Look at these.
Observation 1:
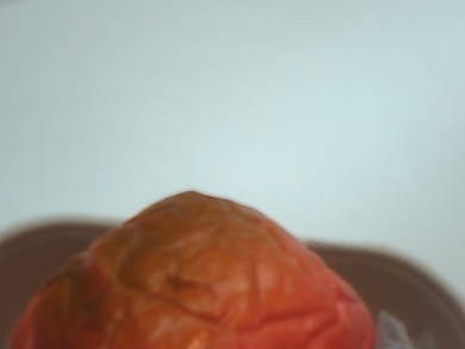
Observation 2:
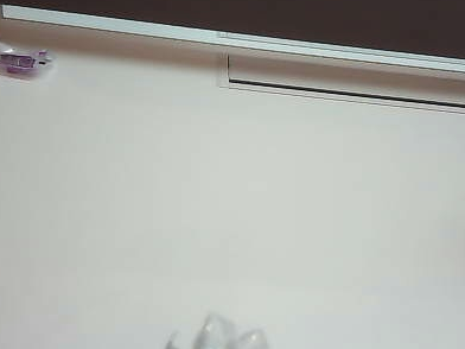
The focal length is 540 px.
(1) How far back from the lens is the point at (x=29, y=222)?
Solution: 365 mm
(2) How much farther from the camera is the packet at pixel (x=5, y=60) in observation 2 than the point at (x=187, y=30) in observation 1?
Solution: 225 mm
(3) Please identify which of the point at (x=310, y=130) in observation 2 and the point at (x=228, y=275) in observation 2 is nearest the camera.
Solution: the point at (x=228, y=275) in observation 2
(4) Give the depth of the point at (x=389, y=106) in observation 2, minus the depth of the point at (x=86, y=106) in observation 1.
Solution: 326 mm
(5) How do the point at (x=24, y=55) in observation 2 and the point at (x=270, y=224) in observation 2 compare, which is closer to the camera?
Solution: the point at (x=270, y=224) in observation 2
